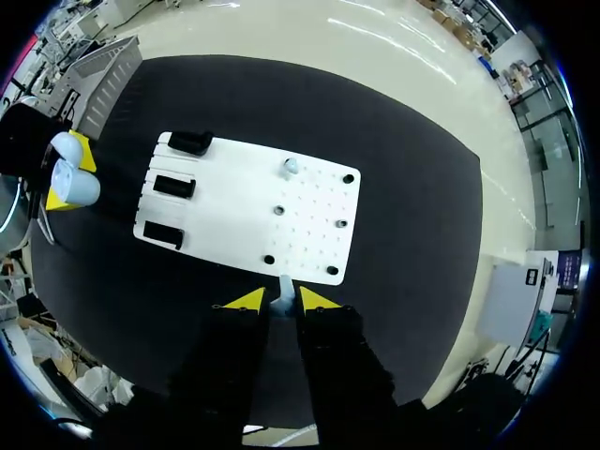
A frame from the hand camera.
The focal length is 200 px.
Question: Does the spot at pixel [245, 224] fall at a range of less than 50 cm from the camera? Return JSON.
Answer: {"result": true}

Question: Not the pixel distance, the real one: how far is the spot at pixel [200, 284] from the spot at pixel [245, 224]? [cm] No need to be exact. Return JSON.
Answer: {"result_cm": 10}

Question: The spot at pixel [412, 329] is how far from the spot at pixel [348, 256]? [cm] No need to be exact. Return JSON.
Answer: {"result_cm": 20}

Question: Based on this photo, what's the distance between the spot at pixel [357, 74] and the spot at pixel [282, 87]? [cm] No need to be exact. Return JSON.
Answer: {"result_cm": 16}

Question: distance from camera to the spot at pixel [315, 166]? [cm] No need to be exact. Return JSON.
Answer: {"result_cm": 25}

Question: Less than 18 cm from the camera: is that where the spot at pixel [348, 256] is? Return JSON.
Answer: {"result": false}

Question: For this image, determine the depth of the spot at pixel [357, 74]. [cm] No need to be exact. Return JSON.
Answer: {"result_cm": 29}

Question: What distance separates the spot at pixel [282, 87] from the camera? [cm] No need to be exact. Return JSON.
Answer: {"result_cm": 26}

